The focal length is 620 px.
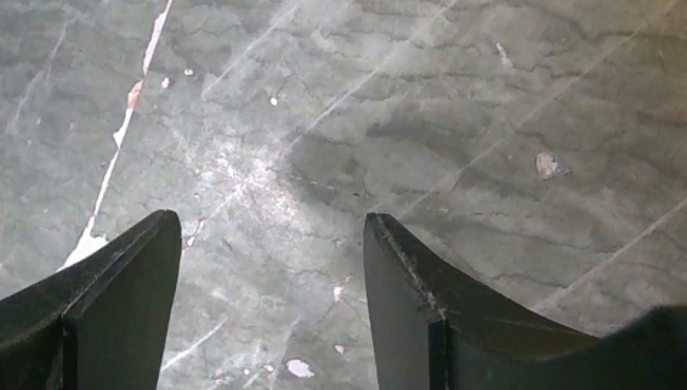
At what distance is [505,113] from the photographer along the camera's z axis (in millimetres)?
162

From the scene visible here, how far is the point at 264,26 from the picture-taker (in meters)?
0.174

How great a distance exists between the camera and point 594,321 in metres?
0.168

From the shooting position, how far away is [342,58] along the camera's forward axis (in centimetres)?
17.0

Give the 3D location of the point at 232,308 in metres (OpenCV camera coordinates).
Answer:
(-0.035, 0.036, 0.197)

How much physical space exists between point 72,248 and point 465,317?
0.167 meters

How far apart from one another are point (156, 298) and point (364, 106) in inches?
3.06

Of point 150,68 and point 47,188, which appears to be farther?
point 47,188

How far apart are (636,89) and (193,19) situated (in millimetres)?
121

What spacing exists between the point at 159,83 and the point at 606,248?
134 millimetres

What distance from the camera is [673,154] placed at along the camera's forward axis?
0.154m

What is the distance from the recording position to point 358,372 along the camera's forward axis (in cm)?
19.0

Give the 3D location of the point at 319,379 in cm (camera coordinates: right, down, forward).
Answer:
(-0.8, 5.6, 19.4)

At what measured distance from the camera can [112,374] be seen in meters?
0.095

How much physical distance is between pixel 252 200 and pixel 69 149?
0.068 m

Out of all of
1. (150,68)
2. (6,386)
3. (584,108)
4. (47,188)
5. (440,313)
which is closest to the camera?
(6,386)

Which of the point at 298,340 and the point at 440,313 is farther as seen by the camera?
the point at 298,340

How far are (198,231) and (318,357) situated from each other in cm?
5.4

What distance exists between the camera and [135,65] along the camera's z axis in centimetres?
18.8

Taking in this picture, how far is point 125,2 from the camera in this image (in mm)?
184

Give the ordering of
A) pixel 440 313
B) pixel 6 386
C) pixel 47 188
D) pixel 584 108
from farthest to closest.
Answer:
pixel 47 188 > pixel 584 108 > pixel 440 313 > pixel 6 386

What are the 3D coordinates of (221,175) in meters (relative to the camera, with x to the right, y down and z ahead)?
(-0.038, -0.006, 0.188)
